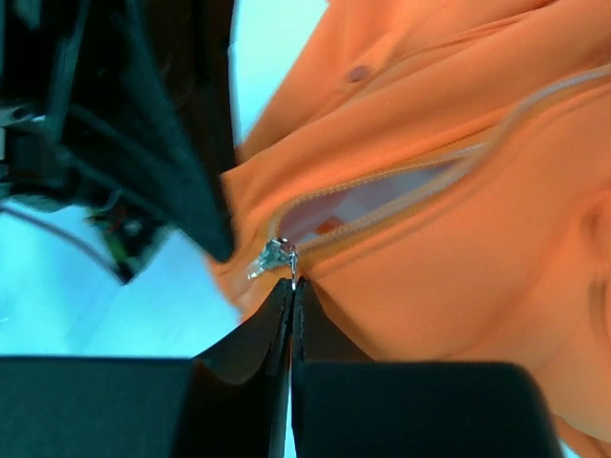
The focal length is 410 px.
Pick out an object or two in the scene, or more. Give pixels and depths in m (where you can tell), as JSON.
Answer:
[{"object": "metal slider", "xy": [272, 256], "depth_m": 0.153}, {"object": "zipper", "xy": [398, 190]}]

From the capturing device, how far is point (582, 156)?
21.0cm

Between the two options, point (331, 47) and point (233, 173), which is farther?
point (331, 47)

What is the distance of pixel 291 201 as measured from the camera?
15.1cm

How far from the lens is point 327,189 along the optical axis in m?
0.15

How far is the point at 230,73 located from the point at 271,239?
6.6 cm

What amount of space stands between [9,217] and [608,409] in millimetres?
833

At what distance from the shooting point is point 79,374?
0.108 feet

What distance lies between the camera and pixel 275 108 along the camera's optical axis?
359 mm

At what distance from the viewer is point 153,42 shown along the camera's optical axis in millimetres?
127

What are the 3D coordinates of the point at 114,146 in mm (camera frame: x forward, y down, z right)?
(168, -33, -77)

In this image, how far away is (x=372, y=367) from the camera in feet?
0.11

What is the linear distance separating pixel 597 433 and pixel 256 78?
390mm

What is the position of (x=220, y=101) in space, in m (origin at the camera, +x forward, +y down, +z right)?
(0.157, -0.048, -0.032)

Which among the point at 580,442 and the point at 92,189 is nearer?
the point at 580,442

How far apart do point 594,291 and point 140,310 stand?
1.450ft

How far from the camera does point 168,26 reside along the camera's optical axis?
0.13 meters

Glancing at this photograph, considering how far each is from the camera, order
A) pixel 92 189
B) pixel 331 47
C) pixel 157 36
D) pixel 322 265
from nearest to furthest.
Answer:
pixel 157 36 → pixel 322 265 → pixel 331 47 → pixel 92 189
